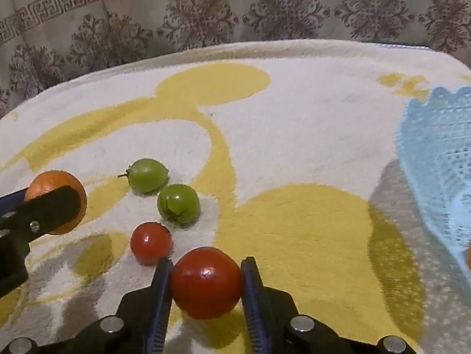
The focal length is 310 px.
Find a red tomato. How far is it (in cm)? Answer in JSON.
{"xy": [206, 281], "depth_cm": 10.7}
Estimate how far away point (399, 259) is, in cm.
15.3
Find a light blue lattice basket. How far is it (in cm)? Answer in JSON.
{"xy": [462, 148], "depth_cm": 17.1}
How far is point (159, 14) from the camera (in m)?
0.453
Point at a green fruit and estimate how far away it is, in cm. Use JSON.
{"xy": [178, 200], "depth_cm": 20.5}
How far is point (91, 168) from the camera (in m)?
0.291
